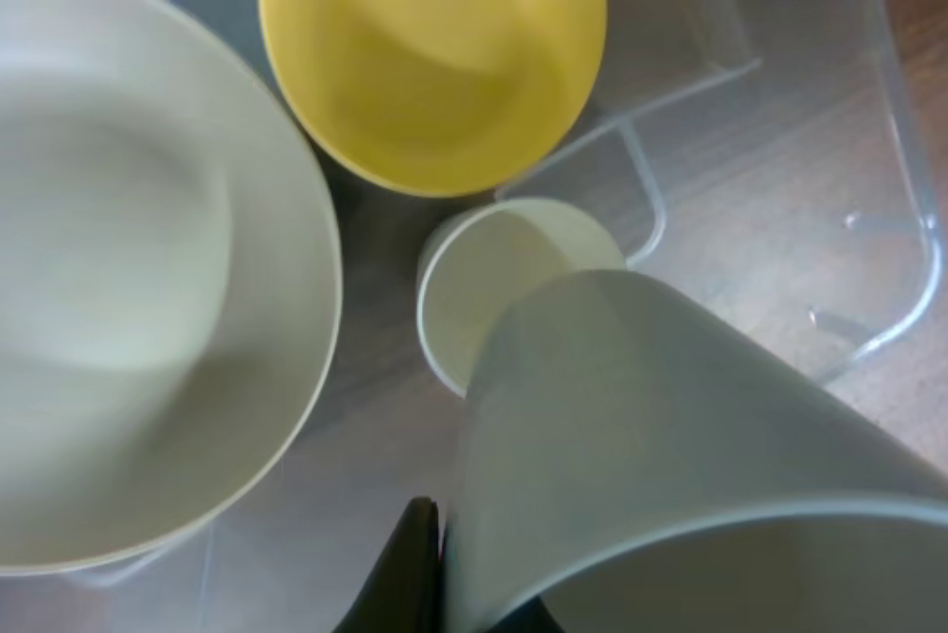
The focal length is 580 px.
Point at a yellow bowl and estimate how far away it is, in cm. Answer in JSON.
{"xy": [435, 86], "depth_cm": 24.0}
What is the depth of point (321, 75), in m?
0.21
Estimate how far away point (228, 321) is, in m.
0.25
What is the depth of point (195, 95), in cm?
20.6
